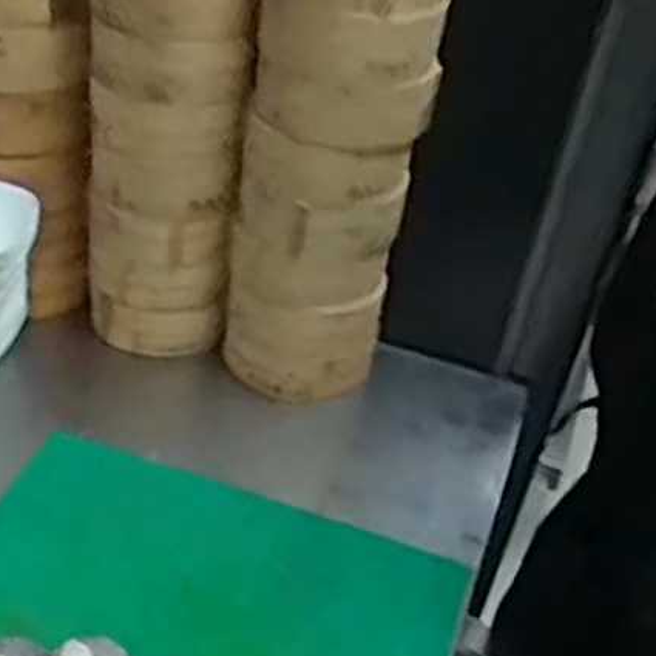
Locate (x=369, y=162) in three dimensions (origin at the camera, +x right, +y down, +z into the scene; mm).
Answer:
(35, -148, 1022)

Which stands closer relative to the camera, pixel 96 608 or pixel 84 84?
pixel 96 608

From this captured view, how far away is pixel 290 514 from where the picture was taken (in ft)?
3.138

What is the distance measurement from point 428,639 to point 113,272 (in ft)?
1.649

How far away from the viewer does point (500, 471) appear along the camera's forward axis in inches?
45.67

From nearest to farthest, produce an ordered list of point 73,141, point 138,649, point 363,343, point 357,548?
point 138,649
point 357,548
point 73,141
point 363,343

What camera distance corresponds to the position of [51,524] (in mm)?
876

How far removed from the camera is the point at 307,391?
1186mm

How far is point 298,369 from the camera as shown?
3.811 feet

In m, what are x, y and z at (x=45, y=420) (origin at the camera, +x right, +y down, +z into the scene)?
(-0.302, 0.098, 1.136)

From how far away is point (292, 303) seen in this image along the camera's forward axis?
42.87 inches

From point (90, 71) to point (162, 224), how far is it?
0.161 meters

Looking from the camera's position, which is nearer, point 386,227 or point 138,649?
point 138,649

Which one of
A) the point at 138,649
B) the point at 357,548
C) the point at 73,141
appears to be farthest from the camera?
the point at 73,141

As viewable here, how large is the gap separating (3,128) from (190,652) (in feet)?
1.799

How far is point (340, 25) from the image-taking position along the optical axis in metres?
0.922

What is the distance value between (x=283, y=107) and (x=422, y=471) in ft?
1.283

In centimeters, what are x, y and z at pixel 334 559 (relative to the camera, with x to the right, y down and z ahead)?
(0.5, 19.6, 91.5)

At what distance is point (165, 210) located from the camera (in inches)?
42.11

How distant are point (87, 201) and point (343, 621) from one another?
49.2 cm

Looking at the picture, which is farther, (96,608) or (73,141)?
(73,141)

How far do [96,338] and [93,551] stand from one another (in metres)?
0.340

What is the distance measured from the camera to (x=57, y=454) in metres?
0.942
